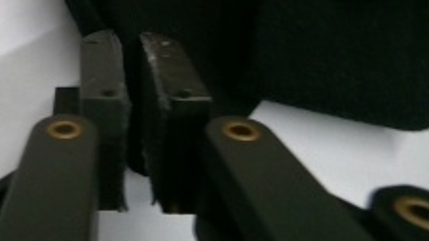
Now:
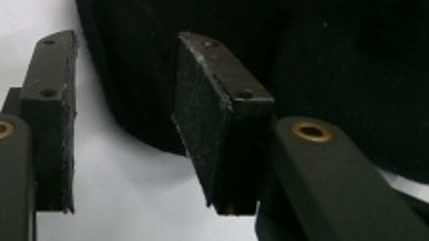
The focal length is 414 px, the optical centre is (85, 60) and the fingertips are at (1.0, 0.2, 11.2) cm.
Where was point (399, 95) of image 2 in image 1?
[377, 41]
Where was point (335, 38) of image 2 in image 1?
out of view
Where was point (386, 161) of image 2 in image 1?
[379, 115]
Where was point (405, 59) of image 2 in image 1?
[382, 0]
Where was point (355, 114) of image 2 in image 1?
[341, 73]
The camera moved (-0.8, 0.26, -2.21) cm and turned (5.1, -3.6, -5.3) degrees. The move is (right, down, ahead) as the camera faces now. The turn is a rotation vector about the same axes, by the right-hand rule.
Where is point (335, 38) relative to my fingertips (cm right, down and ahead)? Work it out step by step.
Same point in image 1: out of view, so can't triangulate
Estimated depth ≈ 16.6 cm
Right of the camera = (x - centre x) * depth / focal length = (335 - 85) * 16.6 / 414 = 10.0 cm
Down from the camera = (y - centre y) * depth / focal length = (38 - 60) * 16.6 / 414 = -0.9 cm
Offset = (right, down, depth) - fingertips = (10.0, -0.9, 16.6) - (1.0, 0.2, 11.2) = (9.0, -1.1, 5.4) cm
If I closed now, would that point be between the fingertips? no
